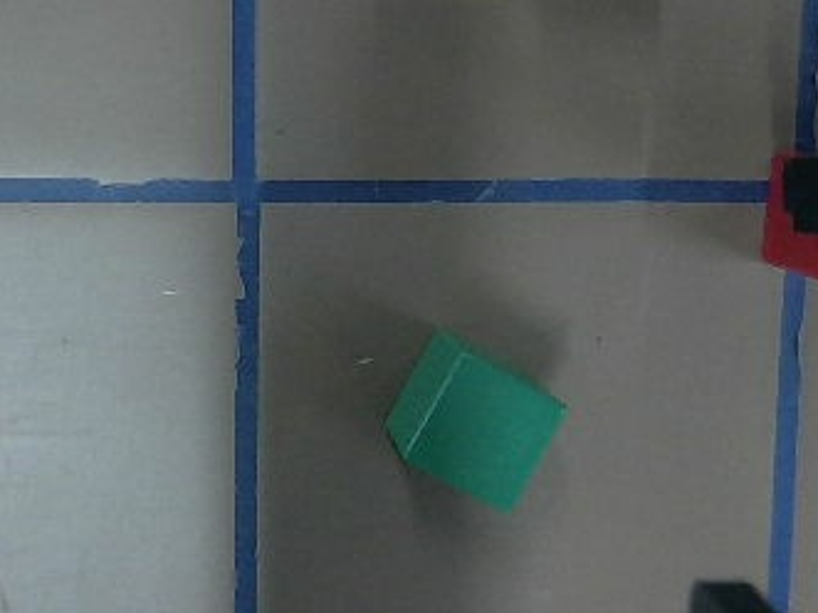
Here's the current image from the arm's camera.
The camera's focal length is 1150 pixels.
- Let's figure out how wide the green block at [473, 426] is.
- Approx. 2.4 inches.
